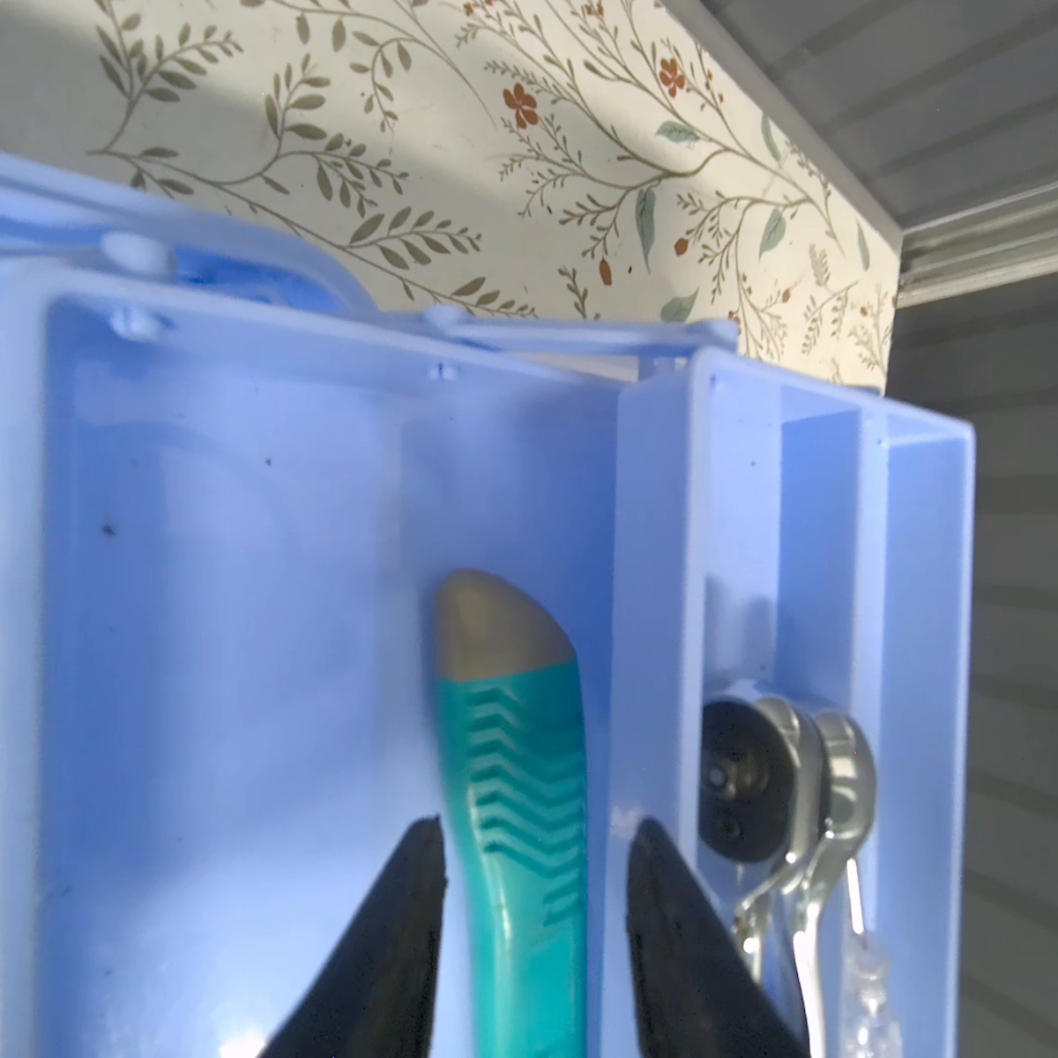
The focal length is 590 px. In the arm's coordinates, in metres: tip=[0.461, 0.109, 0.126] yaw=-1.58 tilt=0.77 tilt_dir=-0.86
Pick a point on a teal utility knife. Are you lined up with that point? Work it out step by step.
Teal utility knife: at (519, 761)
Spot straight below the gripper: (437, 782)
Gap right in the picture ≈ 0.015 m
Gap up in the picture ≈ 0.002 m
Picture right, in the arm's axes = (cos(yaw), sin(yaw)) = (cos(-1.58), sin(-1.58)) = (-0.009, -1.000)
Picture up, in the arm's axes = (-sin(yaw), cos(yaw)) = (1.000, -0.009)
Move = gap right * picture right + gap up * picture up = 0.015 * (-0.009, -1.000) + 0.002 * (1.000, -0.009) = (0.002, -0.015) m
New position = tip + move = (0.461, 0.109) + (0.002, -0.015) = (0.463, 0.094) m
Distance to move = sqrt(0.002^2 + (-0.015)^2) = 0.015 m
Lined up (within 0.02 m)? 0.015 < 0.02, so yes
